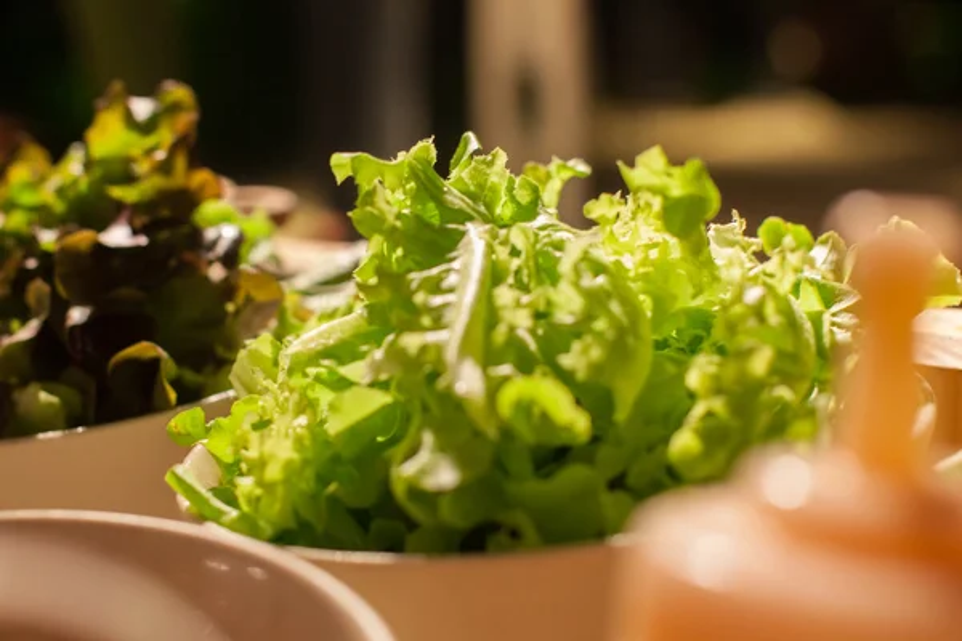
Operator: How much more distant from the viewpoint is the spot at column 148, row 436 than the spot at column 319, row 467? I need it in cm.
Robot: Approx. 13.3 cm
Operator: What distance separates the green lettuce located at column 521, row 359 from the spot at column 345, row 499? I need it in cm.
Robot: Approx. 7.6 cm
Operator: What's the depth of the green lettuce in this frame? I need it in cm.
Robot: Approx. 58.2 cm
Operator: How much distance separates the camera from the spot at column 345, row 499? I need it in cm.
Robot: Approx. 60.4 cm
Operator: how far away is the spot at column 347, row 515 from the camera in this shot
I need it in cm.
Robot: Approx. 60.6 cm
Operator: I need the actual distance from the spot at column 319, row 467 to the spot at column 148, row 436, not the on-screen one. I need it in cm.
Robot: Approx. 15.5 cm
